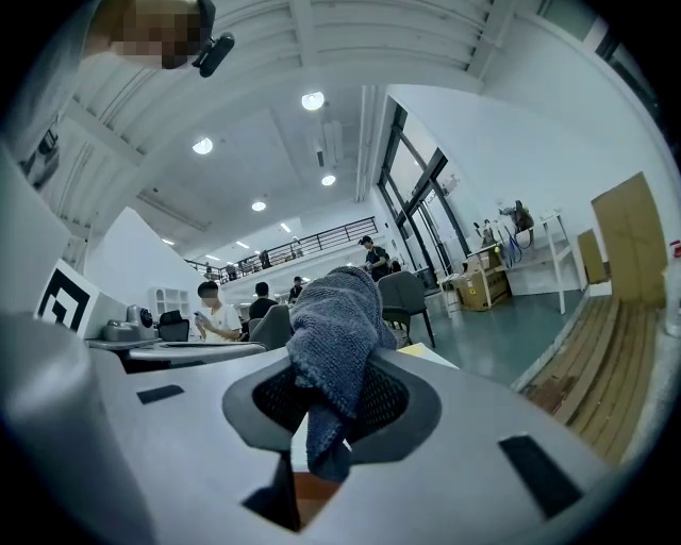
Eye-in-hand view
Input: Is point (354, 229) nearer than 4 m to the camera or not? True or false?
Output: False
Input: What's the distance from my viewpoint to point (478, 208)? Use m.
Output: Close to 1.85 m.
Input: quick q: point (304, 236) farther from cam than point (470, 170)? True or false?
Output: True
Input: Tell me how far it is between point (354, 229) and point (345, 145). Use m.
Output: That's roughly 3.12 m.
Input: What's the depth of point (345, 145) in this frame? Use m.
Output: Depth: 4.50 m.
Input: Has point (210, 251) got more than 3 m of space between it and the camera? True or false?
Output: True
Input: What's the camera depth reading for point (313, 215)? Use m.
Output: I'd estimate 6.56 m.
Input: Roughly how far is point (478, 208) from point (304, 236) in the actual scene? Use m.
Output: Just about 5.75 m.
